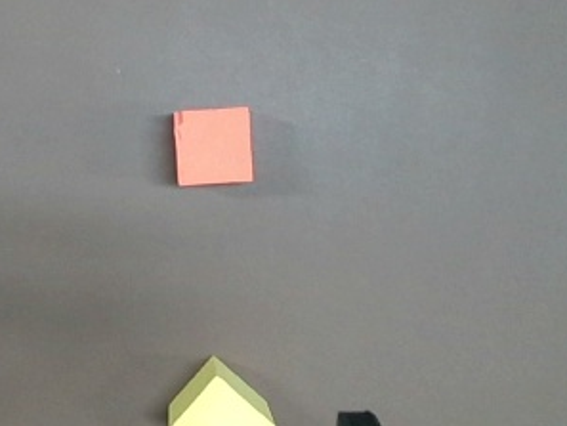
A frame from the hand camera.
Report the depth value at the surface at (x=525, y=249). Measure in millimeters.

roughly 690 mm

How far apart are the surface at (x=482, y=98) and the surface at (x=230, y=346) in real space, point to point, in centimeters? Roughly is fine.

roughly 31 cm

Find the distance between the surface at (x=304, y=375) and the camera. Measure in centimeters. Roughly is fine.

roughly 67 cm

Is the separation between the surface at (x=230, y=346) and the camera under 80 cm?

yep

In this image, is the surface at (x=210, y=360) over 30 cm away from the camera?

yep

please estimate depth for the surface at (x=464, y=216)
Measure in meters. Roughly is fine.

roughly 0.68 m

